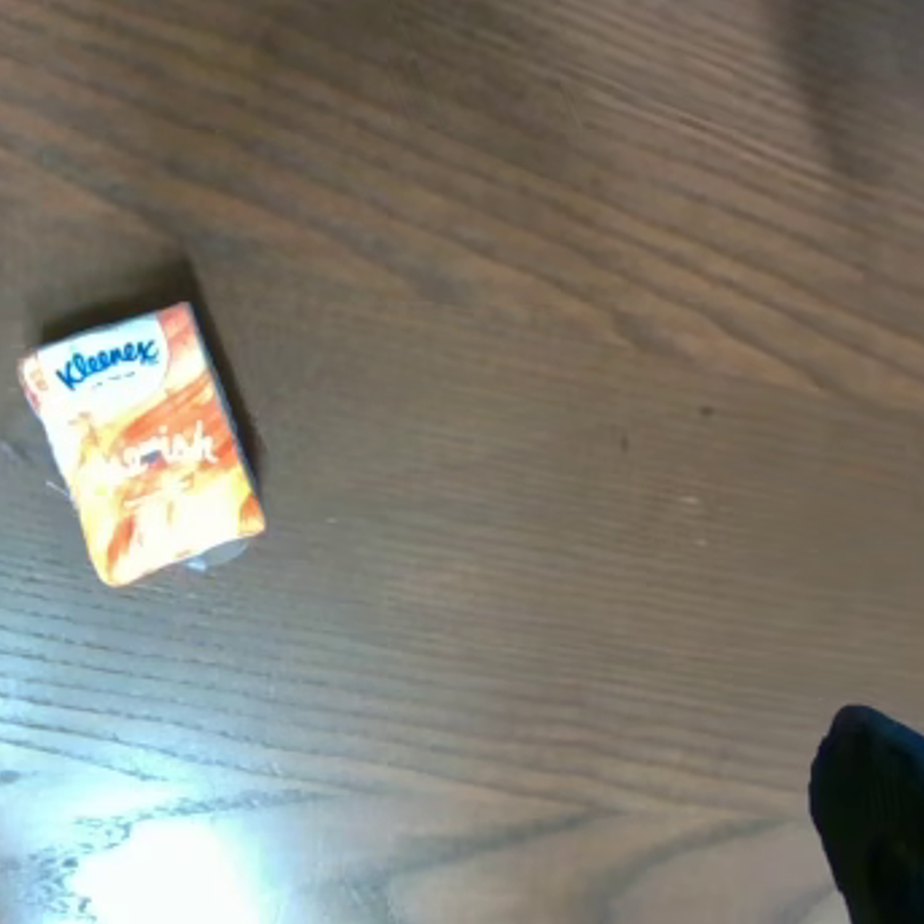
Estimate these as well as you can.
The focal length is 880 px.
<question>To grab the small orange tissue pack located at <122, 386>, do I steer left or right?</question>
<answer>Left.</answer>
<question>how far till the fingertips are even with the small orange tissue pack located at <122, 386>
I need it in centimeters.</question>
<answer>About 16.7 cm.</answer>
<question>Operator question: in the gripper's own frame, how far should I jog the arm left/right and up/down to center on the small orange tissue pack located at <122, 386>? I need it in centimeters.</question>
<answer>Left: 7.9 cm, down: 2.6 cm.</answer>
